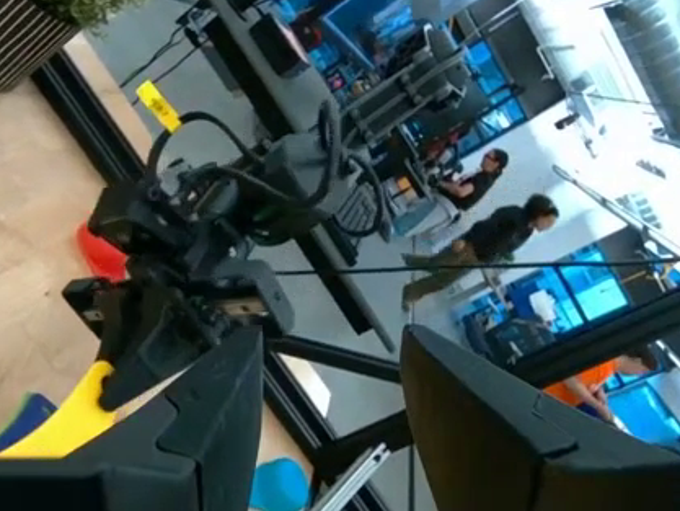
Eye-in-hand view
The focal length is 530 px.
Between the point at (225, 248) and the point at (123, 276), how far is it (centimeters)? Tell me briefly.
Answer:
About 23.5 centimeters apart.
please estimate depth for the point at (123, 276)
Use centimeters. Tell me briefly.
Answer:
Maybe 55.0 centimeters.
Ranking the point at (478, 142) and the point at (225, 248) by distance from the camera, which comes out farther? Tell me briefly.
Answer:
It would be the point at (478, 142).
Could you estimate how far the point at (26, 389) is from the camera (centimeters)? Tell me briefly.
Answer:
Somewhere near 38.5 centimeters.
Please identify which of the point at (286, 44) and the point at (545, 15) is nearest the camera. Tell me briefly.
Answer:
The point at (286, 44) sits closer.
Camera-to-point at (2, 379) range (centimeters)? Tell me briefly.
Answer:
It's roughly 37.1 centimeters from the lens.
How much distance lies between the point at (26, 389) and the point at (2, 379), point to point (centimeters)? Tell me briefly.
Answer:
Roughly 2.1 centimeters.
